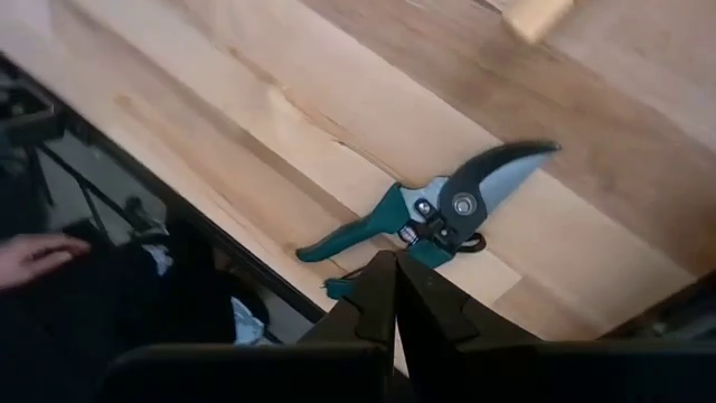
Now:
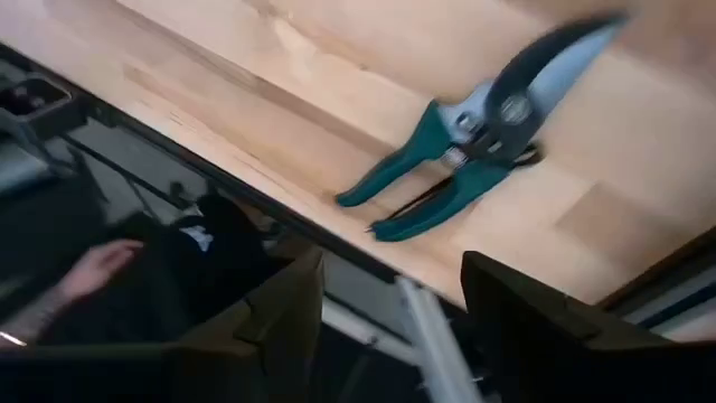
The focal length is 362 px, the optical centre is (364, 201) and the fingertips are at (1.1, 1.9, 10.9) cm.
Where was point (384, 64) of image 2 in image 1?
[359, 142]
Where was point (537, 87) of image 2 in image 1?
[483, 189]
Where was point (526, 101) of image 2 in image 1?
[473, 198]
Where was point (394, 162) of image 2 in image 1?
[355, 229]
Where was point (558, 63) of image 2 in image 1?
[502, 173]
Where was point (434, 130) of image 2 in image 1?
[395, 208]
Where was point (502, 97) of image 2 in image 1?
[454, 192]
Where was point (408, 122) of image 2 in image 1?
[373, 196]
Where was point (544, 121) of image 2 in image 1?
[487, 217]
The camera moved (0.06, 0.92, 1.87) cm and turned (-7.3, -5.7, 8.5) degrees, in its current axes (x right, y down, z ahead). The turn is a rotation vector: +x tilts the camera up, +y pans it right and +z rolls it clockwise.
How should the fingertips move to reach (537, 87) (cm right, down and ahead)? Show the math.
Same point in image 1: (483, 189)
Lens distortion: small
Corrected for the turn = (483, 189) rotated by (7.3, 5.7, -8.5) degrees = (520, 120)
Parallax in y = 120 - 87 = 33 px
Pixels from centre = 120 - 201 = -81 px
Depth = (focal length * move down - pixels from centre * move ahead) / parallax = (362 * 0.92 - (-81) * 1.87) / 33 = (333.04 - (-151.47)) / 33 = 484.51 / 33 = 14.7 cm
Right of the camera = (x - centre x) * depth / focal length = (537 - 364) * 14.7 / 362 = 7.0 cm
Down from the camera = (y - centre y) * depth / focal length = (87 - 201) * 14.7 / 362 = -4.6 cm
From the fingertips = (right, down, depth) - fingertips = (7.0, -4.6, 14.7) - (1.1, 1.9, 10.9) = (5.9, -6.5, 3.8) cm
Would the fingertips close on that exact spot? no
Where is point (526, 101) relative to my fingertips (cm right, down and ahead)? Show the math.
Same point in image 1: (473, 198)
Lens distortion: small
Corrected for the turn = (473, 198) rotated by (7.3, 5.7, -8.5) degrees = (510, 131)
Parallax in y = 131 - 101 = 30 px
Pixels from centre = 131 - 201 = -70 px
Depth = (focal length * move down - pixels from centre * move ahead) / parallax = (362 * 0.92 - (-70) * 1.87) / 30 = (333.04 - (-130.9)) / 30 = 463.94 / 30 = 15.5 cm
Right of the camera = (x - centre x) * depth / focal length = (526 - 364) * 15.5 / 362 = 6.9 cm
Down from the camera = (y - centre y) * depth / focal length = (101 - 201) * 15.5 / 362 = -4.3 cm
From the fingertips = (right, down, depth) - fingertips = (6.9, -4.3, 15.5) - (1.1, 1.9, 10.9) = (5.8, -6.2, 4.6) cm
Would the fingertips close on that exact spot? no
